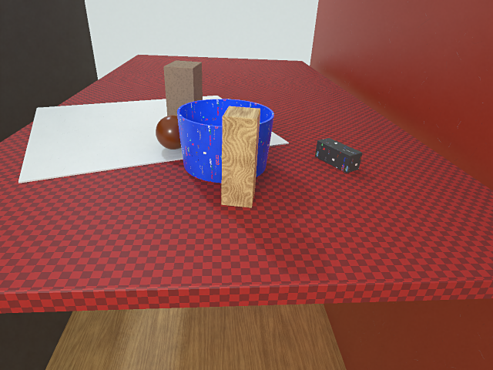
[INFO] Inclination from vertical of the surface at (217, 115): 3 degrees
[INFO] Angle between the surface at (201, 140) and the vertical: 3 degrees
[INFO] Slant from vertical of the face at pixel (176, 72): 0 degrees
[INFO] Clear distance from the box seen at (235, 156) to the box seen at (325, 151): 15.9 cm
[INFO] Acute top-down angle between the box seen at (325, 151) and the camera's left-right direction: 57 degrees
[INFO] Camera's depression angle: 29 degrees
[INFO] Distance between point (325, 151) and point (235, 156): 21.4 cm
